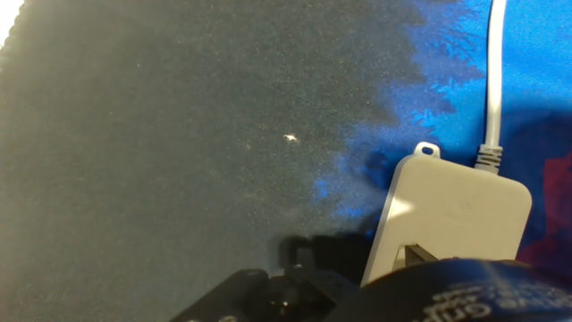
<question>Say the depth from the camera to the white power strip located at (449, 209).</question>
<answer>It's 22.7 centimetres away.</answer>
